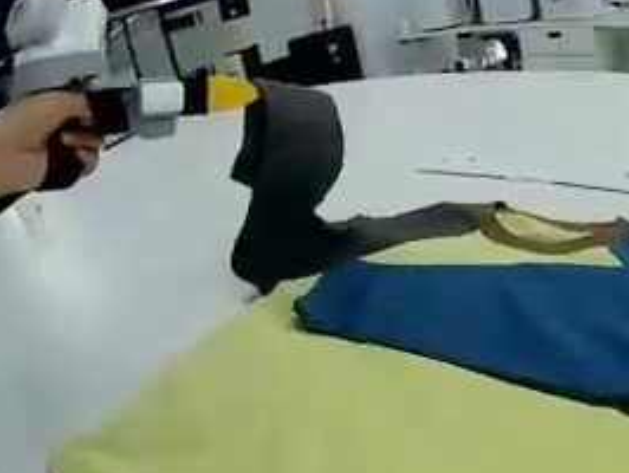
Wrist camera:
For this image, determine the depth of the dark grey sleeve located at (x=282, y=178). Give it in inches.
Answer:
The camera is 15.4 in from the dark grey sleeve located at (x=282, y=178).
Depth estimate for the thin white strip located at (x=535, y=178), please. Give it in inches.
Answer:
Its depth is about 19.7 in.
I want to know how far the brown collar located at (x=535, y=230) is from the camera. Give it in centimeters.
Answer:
Roughly 39.5 cm from the viewpoint.
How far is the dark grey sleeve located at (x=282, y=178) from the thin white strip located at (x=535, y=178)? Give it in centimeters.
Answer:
It's about 28.5 cm.
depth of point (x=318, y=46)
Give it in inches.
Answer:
Looks like 107.9 in.
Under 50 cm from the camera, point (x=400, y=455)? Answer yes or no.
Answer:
Yes.
